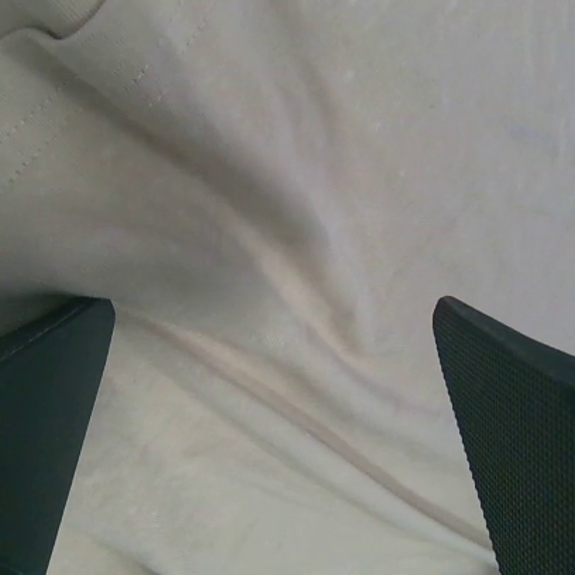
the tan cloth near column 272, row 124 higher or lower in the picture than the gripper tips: higher
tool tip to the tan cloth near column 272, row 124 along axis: 47 millimetres
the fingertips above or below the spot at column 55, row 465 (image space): above
